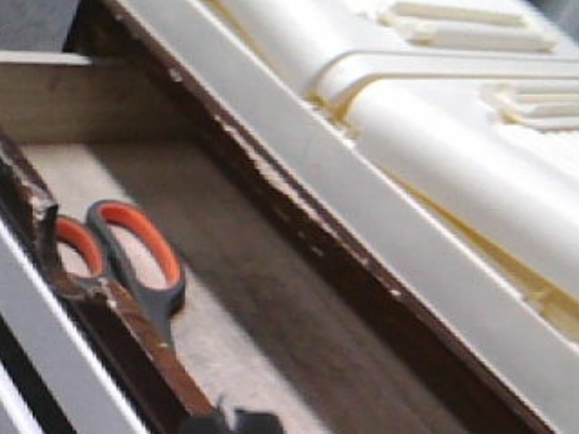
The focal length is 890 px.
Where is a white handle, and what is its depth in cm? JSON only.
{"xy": [93, 405], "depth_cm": 28.3}
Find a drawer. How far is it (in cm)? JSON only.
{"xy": [294, 327], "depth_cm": 42.8}
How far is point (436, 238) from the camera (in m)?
0.32
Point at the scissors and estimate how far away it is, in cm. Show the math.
Location: (113, 227)
Endpoints: (69, 216), (182, 296)
Span in pixels = √((182 - 69)² + (296 - 216)²) = 138 px
True span ≈ 6.4 cm
Distance from the camera = focal length · true span / span in pixels = 890 · 6.4 / 138 = 41.3 cm
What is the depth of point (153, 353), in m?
0.27
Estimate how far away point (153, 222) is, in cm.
45.5
